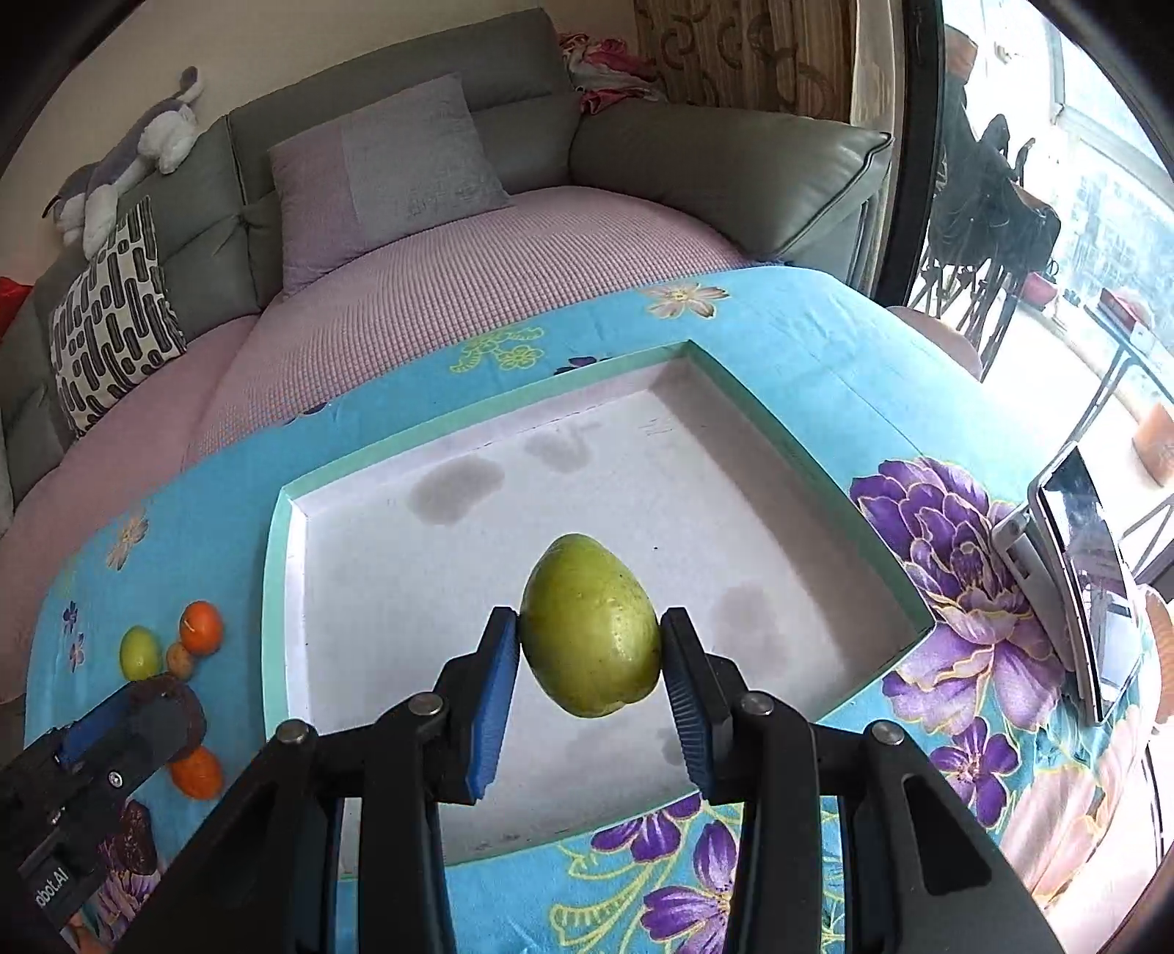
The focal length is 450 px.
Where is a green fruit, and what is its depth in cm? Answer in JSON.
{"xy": [591, 624], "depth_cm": 10.6}
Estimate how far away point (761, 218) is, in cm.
42.9
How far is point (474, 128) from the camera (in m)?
0.574
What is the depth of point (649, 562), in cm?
21.8
